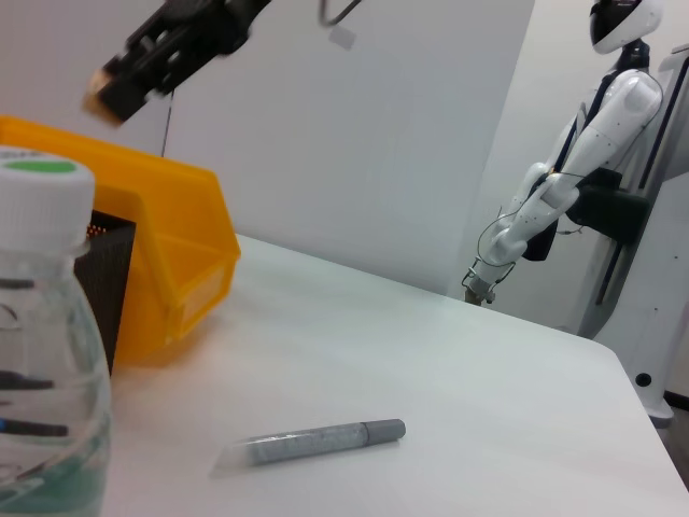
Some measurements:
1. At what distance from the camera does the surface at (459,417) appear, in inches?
Roughly 19.2 in.
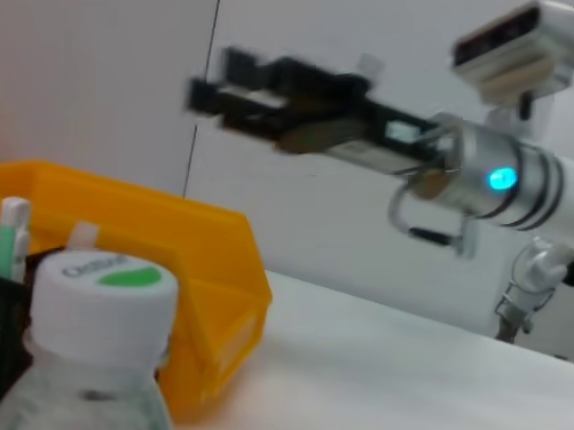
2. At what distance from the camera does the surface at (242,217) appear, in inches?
Roughly 21.4 in.
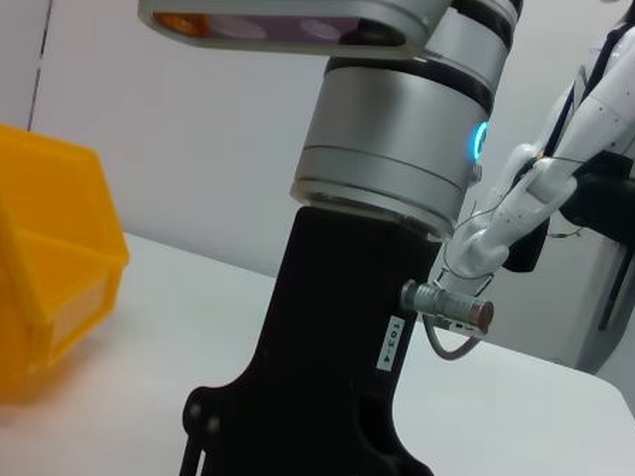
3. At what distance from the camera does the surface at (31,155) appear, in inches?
Roughly 20.5 in.
